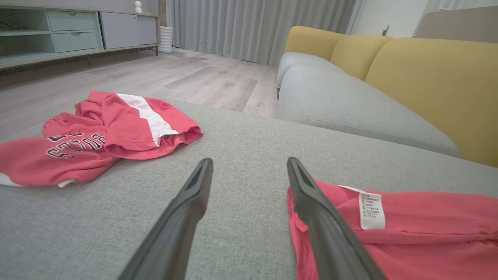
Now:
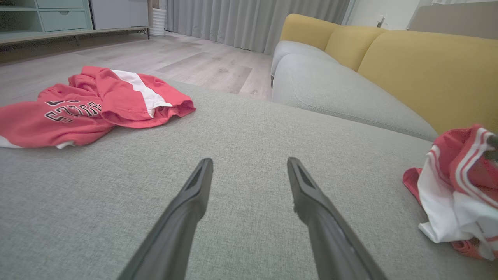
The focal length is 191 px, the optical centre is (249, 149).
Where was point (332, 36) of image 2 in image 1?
[337, 46]
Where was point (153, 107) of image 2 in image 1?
[159, 136]
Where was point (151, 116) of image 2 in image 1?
[157, 144]
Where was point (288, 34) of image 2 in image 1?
[292, 45]
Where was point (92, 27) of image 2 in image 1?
[102, 47]
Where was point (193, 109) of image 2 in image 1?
[201, 135]
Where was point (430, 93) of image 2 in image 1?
[444, 102]
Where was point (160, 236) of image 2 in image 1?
on the gripper
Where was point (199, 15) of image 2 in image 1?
[204, 31]
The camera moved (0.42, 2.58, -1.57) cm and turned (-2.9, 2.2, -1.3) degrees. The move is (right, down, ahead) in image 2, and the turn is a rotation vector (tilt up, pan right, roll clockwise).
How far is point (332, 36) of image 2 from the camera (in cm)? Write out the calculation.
Match in image 1: (337, 46)
Lens distortion: small
Without the rotation = (337, 46) rotated by (2.9, -2.2, 1.3) degrees = (333, 37)
Parallax in x = 333 - 332 = 1 px, too small to triangulate
Estimated depth ≈ 234.3 cm
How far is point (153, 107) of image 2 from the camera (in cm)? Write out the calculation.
Match in image 1: (159, 136)
Lens distortion: small
Without the rotation = (159, 136) rotated by (2.9, -2.2, 1.3) degrees = (150, 124)
Parallax in y = 124 - 107 = 17 px
Pixels from centre = 124 - 149 = -25 px
Depth = (focal length * move down - pixels from centre * move ahead) / parallax = (191 * 2.58 - (-25) * (-1.57)) / 17 = (492.78 - 39.25) / 17 = 453.53 / 17 = 26.7 cm
